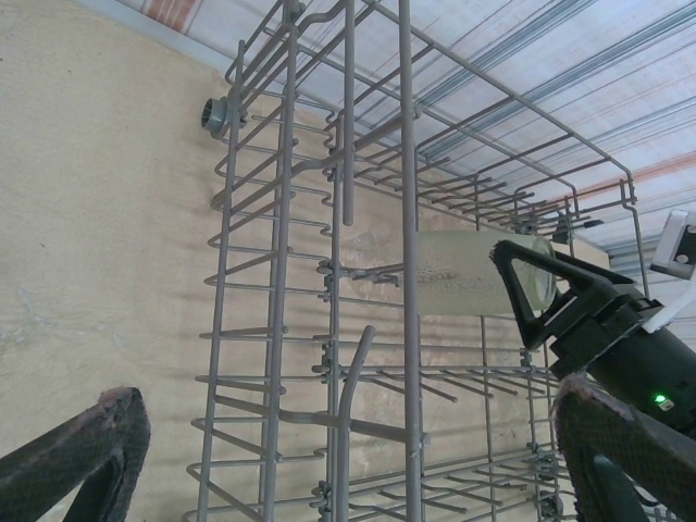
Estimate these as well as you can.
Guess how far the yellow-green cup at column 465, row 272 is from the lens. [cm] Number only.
35.0
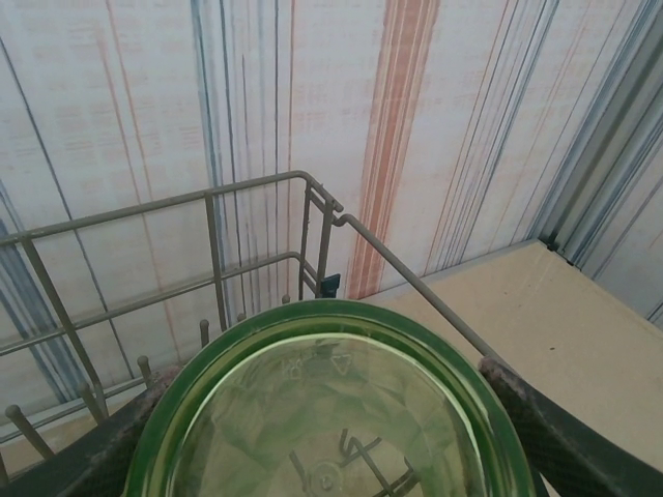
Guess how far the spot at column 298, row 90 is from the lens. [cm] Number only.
25.9
